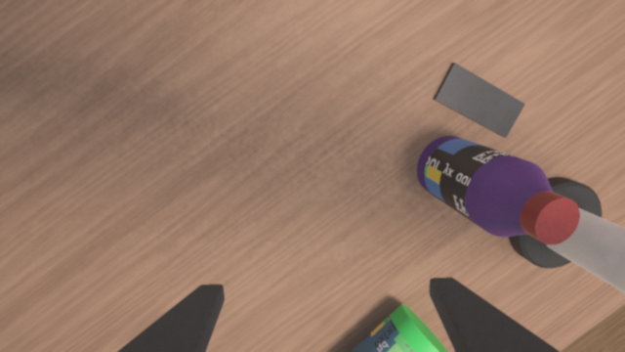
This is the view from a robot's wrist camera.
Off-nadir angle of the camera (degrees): 20
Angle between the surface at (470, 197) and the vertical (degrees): 0
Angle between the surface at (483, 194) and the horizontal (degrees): 61
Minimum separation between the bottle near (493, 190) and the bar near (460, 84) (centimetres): 1.8
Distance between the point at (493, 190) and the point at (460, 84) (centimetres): 11.3
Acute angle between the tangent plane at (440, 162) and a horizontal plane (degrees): 90
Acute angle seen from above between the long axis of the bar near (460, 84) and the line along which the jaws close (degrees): 28
